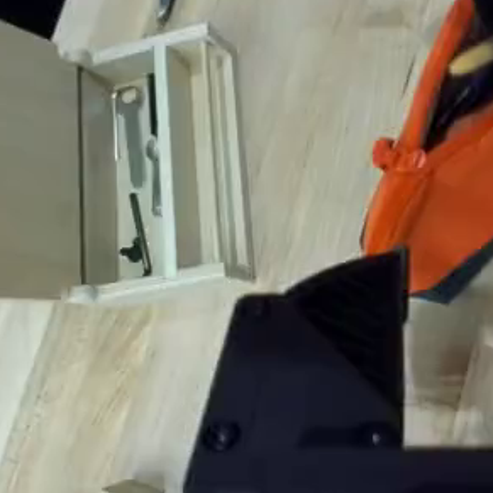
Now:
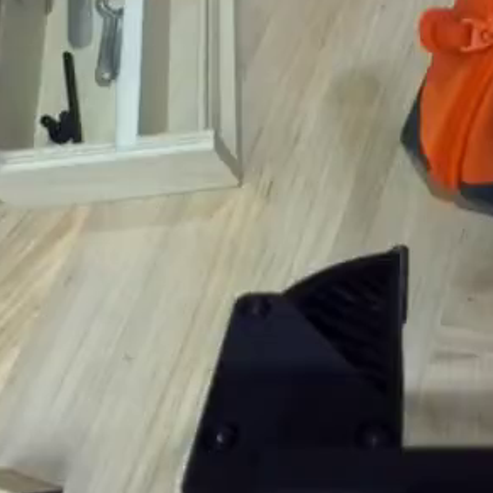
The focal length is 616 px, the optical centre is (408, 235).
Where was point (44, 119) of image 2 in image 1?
[123, 250]
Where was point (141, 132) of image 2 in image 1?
[179, 267]
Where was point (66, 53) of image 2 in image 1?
[132, 193]
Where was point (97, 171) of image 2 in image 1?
[157, 291]
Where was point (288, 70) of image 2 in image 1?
[281, 189]
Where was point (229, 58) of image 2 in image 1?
[238, 187]
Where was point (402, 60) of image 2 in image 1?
[362, 174]
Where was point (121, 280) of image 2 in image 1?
[184, 354]
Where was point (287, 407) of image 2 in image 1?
on the gripper
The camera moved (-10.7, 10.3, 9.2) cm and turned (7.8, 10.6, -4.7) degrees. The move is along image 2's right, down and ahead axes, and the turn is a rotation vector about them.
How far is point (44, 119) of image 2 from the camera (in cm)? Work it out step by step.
Same point in image 1: (123, 250)
Lens distortion: small
With the camera's turn undone = (123, 250) rotated by (-7.8, -10.6, 4.7) degrees = (-38, 310)
Shift in y = 310 - 119 = 191 px
Pixels from centre = 310 - 235 = 75 px
Depth = (focal length · move down - pixels from centre · move ahead) / shift = (616 · 10.3 - 75 · 9.2) / 191 = (6344.8 - 690) / 191 = 5654.8 / 191 = 29.6 cm
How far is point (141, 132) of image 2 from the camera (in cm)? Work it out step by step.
Same point in image 1: (179, 267)
Lens distortion: small
With the camera's turn undone = (179, 267) rotated by (-7.8, -10.6, 4.7) degrees = (27, 333)
Shift in y = 333 - 132 = 201 px
Pixels from centre = 333 - 235 = 98 px
Depth = (focal length · move down - pixels from centre · move ahead) / shift = (616 · 10.3 - 98 · 9.2) / 201 = (6344.8 - 901.6) / 201 = 5443.2 / 201 = 27.1 cm
